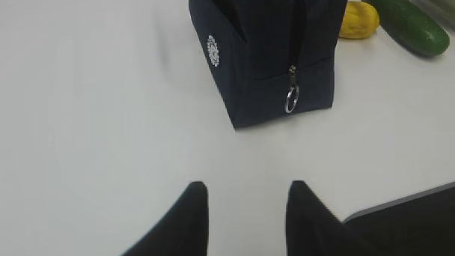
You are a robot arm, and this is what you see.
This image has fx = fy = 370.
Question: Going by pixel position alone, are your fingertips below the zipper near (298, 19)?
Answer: Yes.

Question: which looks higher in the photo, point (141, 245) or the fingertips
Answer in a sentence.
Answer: The fingertips are higher in the photo.

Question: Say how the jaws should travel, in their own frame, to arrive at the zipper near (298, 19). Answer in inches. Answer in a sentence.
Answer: Go 1.8 inches to the right, 1.3 inches up and 8.5 inches forward.

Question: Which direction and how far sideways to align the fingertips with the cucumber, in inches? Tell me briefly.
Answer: Probably 8.1 inches to the right.

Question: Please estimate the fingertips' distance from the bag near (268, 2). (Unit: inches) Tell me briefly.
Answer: 8.4 inches in a straight line.

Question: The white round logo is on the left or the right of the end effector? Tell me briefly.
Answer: left

